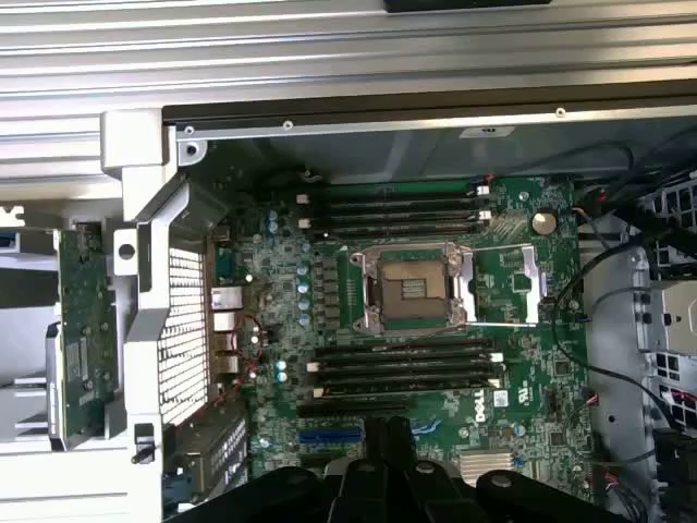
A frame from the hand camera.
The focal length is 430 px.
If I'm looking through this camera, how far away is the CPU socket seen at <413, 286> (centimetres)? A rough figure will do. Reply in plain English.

From the viewpoint of this photo, the CPU socket seen at <413, 286> is 36 centimetres away.

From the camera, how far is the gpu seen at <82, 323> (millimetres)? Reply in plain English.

The camera sees the gpu seen at <82, 323> at a depth of 316 millimetres.

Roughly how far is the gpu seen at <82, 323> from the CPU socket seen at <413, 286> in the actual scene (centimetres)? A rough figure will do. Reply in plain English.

Measured in 3D, the distance from the gpu seen at <82, 323> to the CPU socket seen at <413, 286> is 26 centimetres.

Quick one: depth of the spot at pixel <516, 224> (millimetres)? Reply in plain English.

From the viewpoint of this photo, the spot at pixel <516, 224> is 362 millimetres away.

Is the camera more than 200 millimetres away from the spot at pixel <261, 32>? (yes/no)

Yes

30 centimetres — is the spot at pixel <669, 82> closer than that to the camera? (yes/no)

Yes

